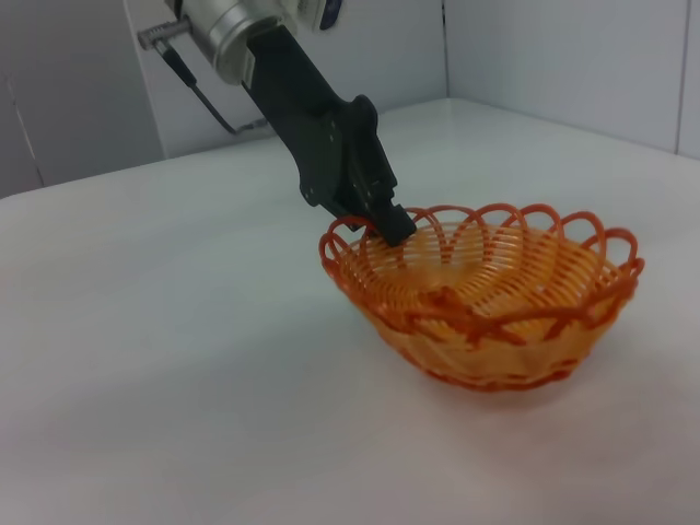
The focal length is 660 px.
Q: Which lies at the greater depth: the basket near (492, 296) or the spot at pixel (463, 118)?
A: spot at pixel (463, 118)
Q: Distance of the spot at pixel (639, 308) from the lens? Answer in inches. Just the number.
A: 14.9
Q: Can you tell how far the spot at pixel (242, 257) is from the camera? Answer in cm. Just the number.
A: 51.8
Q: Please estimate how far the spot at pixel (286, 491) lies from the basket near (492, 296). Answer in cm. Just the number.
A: 16.0
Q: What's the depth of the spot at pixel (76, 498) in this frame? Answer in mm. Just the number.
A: 296
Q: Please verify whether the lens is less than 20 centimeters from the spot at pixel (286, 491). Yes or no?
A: No
